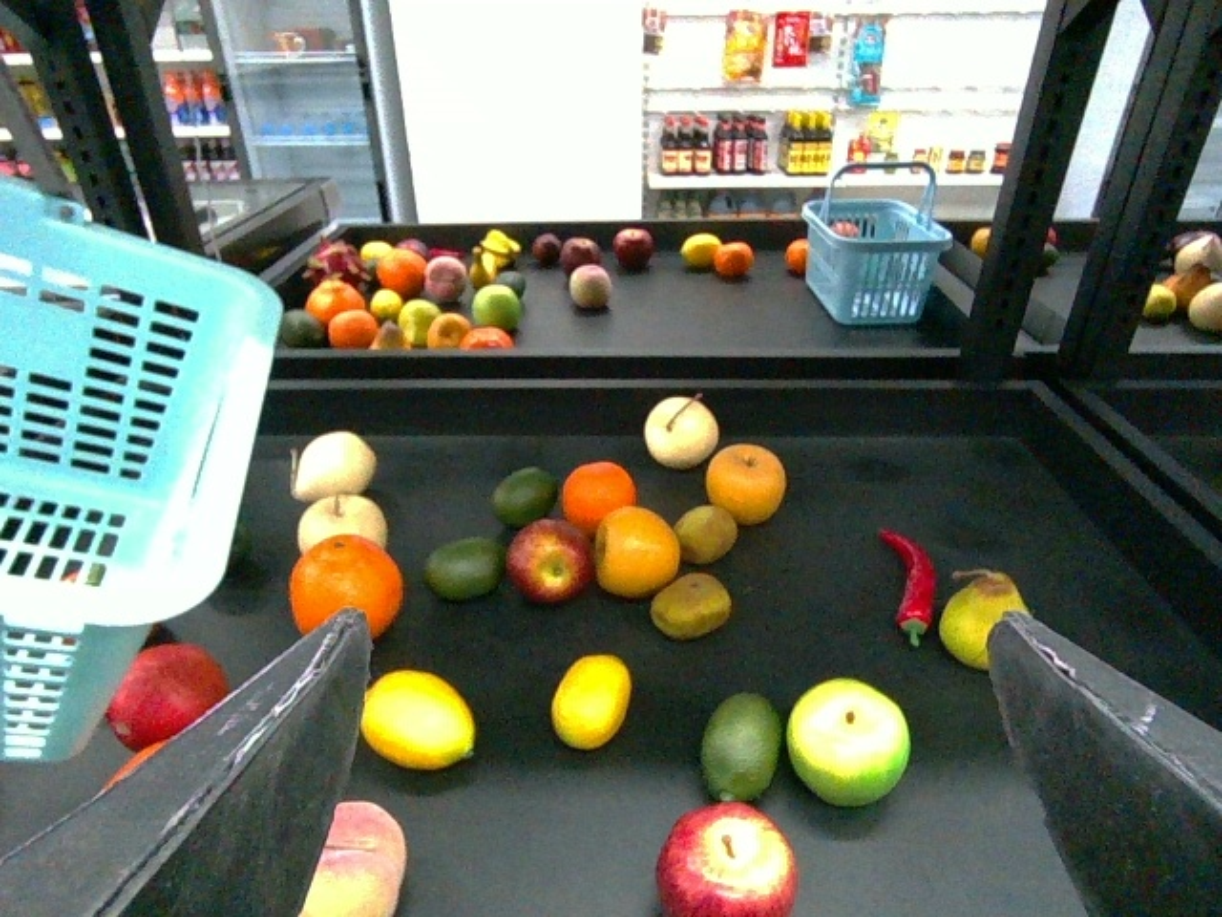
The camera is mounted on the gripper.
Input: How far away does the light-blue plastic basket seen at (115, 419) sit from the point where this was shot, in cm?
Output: approx. 53.6 centimeters
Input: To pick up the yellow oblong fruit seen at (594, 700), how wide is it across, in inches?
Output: approx. 2.2 inches
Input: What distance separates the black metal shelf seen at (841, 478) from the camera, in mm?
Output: approx. 897 millimeters
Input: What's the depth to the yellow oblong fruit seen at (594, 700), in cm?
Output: approx. 56.7 centimeters
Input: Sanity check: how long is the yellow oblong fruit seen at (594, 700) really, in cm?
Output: approx. 8.0 centimeters
